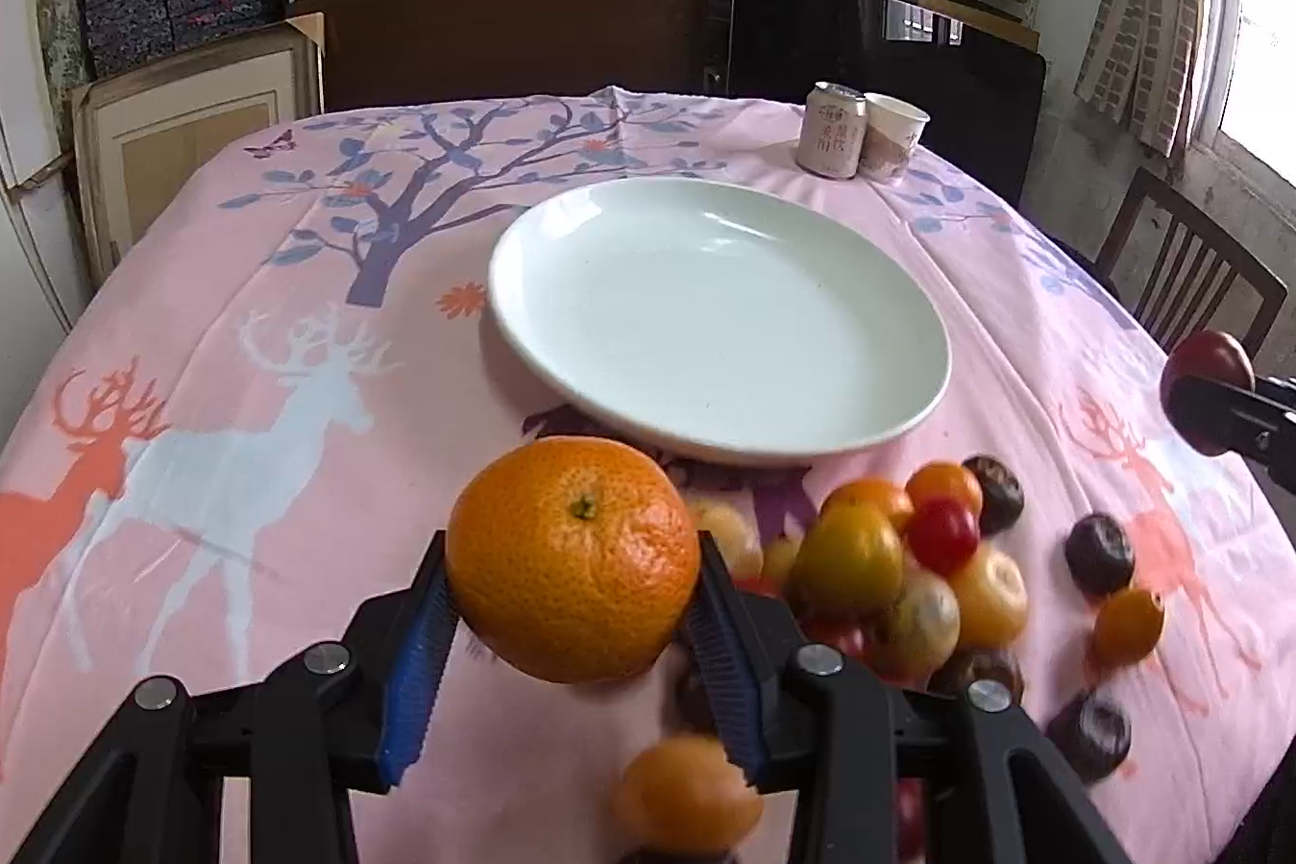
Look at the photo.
Comparing the orange at pixel x=571, y=542 with the dark brown fruit at pixel x=998, y=481, the nearer to the camera is the orange.
The orange at pixel x=571, y=542 has a width of 4.5 centimeters.
In this image, the depth of the white plate at pixel x=715, y=321 is roughly 32.6 centimeters.
The white plate at pixel x=715, y=321 and the dark red tomato at pixel x=944, y=530 sit about 18.0 centimeters from each other.
